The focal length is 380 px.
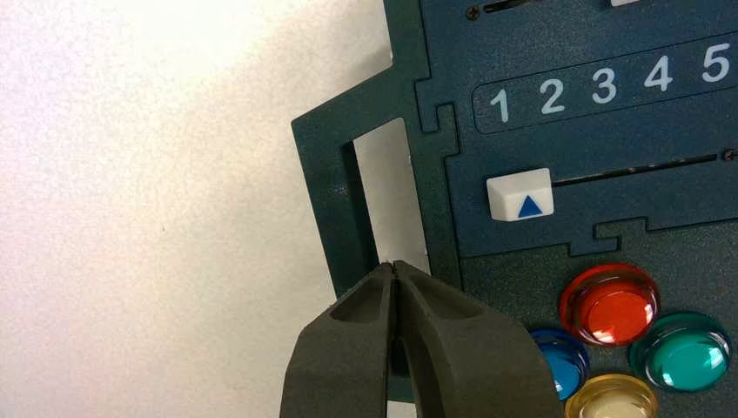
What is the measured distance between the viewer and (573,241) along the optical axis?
0.13 metres

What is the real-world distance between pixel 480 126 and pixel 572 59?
32 mm

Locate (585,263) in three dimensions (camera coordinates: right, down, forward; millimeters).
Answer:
(76, 19, 132)

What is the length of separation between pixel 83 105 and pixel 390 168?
183 mm

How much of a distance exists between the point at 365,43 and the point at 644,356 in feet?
0.60

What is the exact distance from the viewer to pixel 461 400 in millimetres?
69

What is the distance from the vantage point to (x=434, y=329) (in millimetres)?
83

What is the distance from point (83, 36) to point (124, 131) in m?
0.05

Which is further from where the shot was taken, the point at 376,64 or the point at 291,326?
the point at 291,326

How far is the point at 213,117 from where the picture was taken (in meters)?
0.21

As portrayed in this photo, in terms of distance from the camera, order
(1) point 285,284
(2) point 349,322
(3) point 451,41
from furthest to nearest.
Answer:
(1) point 285,284 → (3) point 451,41 → (2) point 349,322

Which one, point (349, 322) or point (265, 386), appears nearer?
point (349, 322)

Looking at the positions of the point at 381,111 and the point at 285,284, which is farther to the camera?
the point at 285,284

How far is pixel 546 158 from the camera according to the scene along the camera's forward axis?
0.12 meters

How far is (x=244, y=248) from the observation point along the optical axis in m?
0.24

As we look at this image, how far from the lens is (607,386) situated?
5.68 inches

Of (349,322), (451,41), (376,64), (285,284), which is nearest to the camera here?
(349,322)

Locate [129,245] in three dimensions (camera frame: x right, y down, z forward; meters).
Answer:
(-0.156, 0.023, 0.245)

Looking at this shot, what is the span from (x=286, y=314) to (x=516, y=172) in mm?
183

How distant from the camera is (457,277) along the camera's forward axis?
13.5cm

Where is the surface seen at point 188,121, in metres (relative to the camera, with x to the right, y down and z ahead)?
(-0.103, -0.051, 0.215)

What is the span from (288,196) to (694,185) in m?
0.18

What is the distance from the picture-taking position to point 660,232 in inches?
4.98
